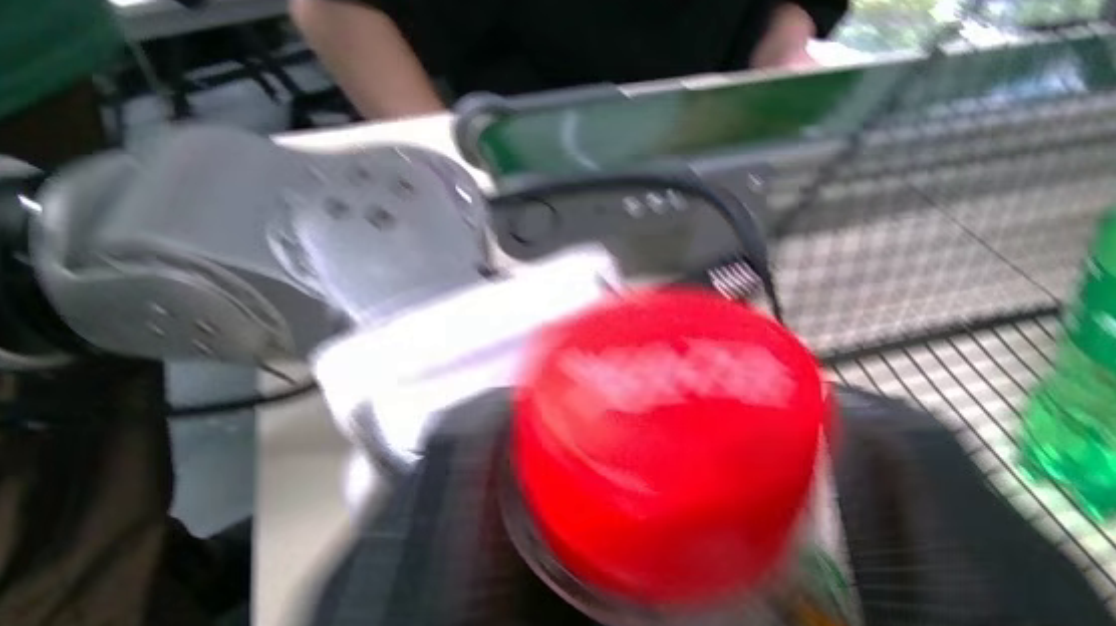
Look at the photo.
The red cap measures 1.1 inches across.
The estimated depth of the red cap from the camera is 2.7 inches.
